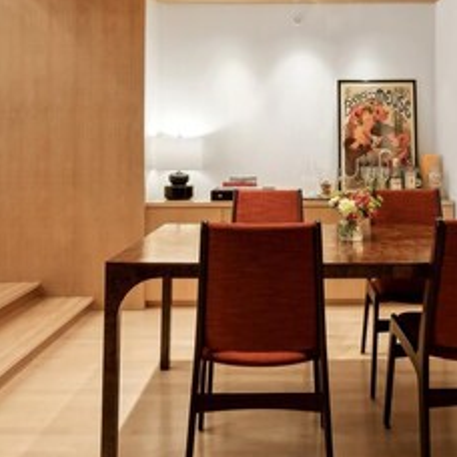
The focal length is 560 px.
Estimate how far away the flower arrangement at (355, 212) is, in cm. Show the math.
Edges: (329, 203), (382, 203)
Physical span ≈ 27.2 cm
Apparent span = 382 − 329 = 53 px
Distance = focal length × physical span ÷ apparent span = 560 × 27.2 ÷ 53 = 287.4 cm
